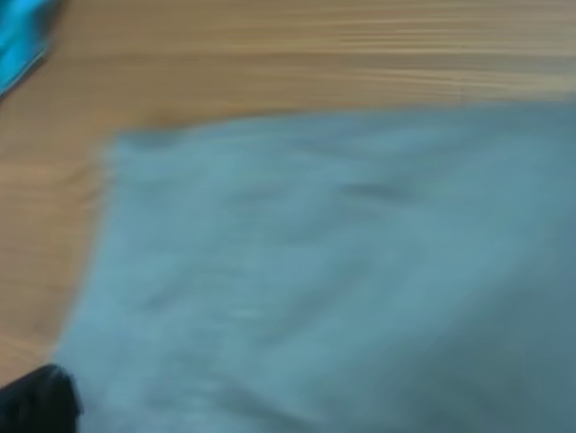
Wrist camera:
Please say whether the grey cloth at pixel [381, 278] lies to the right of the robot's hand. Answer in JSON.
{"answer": true}
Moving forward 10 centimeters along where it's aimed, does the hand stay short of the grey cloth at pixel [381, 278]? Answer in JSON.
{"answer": true}
